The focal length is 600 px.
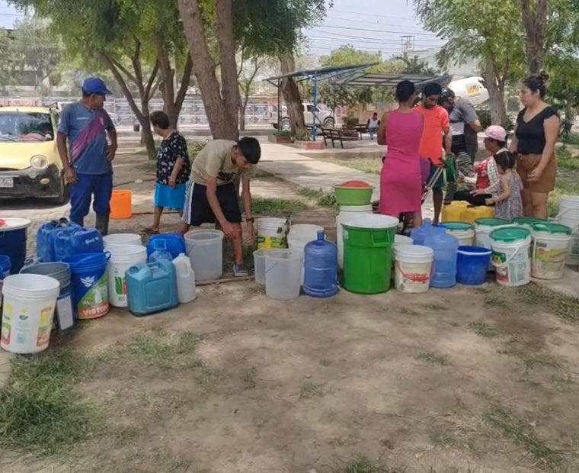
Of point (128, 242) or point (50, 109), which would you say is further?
point (50, 109)

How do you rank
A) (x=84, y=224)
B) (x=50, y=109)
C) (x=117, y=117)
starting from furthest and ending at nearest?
(x=117, y=117) → (x=50, y=109) → (x=84, y=224)

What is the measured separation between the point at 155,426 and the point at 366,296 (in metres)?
2.39

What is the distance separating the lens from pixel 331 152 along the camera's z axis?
737 inches

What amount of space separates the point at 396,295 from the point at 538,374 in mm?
1541

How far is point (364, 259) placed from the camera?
4934mm

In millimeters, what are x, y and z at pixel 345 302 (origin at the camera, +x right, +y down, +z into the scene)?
(450, 529, 4836)

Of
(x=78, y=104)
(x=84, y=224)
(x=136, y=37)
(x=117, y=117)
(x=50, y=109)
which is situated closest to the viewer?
(x=78, y=104)

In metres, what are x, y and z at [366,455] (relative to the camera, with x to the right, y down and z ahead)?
(0.36, 1.01, 2.80)

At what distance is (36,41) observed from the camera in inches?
2628

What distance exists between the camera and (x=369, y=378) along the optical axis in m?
3.54

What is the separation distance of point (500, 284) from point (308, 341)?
6.81ft

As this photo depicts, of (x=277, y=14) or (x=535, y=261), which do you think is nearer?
(x=535, y=261)

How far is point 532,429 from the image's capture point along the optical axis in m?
3.02

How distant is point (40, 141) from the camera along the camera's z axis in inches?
380

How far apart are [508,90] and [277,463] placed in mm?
31884

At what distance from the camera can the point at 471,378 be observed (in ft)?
11.6

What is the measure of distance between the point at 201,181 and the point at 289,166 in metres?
9.57

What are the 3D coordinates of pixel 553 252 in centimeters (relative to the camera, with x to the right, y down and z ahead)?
(229, 14, 523)

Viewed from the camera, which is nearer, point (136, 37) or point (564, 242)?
point (564, 242)

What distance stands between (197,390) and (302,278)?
1863 mm

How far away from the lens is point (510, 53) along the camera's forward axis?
19812 millimetres

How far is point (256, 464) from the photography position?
2.75 m
